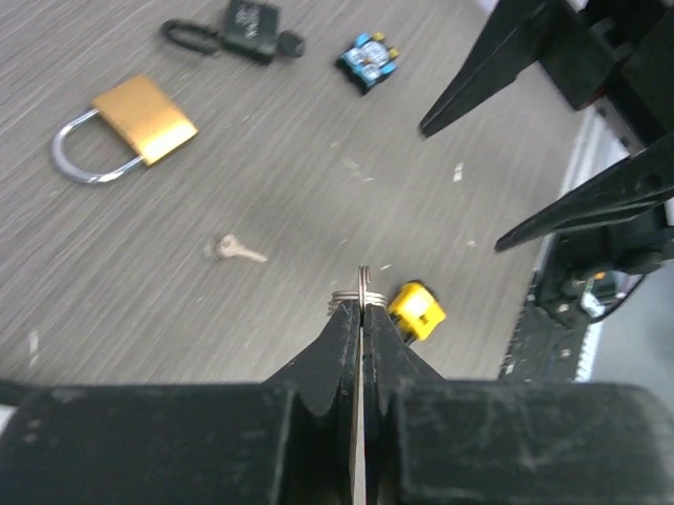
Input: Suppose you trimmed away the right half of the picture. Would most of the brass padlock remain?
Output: yes
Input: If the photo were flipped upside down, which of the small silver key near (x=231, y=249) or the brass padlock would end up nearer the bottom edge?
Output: the brass padlock
